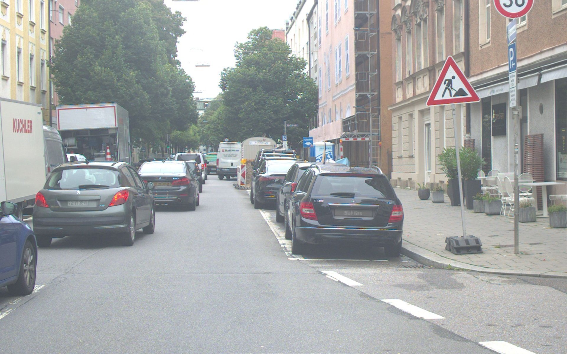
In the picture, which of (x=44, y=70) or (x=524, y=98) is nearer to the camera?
(x=524, y=98)

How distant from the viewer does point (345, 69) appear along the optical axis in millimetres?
59283

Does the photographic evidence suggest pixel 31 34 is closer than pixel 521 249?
No

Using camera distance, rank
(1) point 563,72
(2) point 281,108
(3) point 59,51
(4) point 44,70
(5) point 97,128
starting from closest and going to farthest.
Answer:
(1) point 563,72, (5) point 97,128, (4) point 44,70, (3) point 59,51, (2) point 281,108

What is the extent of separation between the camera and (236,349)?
8051mm

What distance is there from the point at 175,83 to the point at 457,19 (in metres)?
29.6

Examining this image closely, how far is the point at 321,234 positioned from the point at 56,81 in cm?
5204

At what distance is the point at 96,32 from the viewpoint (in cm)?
6062

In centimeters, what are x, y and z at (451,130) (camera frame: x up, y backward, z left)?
(158, -3724, -625)

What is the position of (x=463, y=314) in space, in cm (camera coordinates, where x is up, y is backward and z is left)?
(-139, -1000, -179)

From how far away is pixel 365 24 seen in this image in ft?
181

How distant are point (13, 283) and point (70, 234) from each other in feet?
21.2

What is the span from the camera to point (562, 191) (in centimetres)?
2440

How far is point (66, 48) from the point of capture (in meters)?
69.5

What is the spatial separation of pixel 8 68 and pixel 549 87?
33.5 metres

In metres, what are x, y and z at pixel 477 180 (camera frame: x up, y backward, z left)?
(-0.20, -26.20, -5.07)

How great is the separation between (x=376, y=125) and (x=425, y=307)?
47369 millimetres

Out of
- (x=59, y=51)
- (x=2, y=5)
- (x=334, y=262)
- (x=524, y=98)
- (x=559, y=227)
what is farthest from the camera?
(x=59, y=51)

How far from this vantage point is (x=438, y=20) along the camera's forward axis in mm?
38201

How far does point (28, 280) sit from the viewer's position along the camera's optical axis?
1096 centimetres

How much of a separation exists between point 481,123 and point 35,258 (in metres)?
23.0

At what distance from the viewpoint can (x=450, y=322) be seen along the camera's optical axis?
9.40m

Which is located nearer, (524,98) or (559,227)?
(559,227)
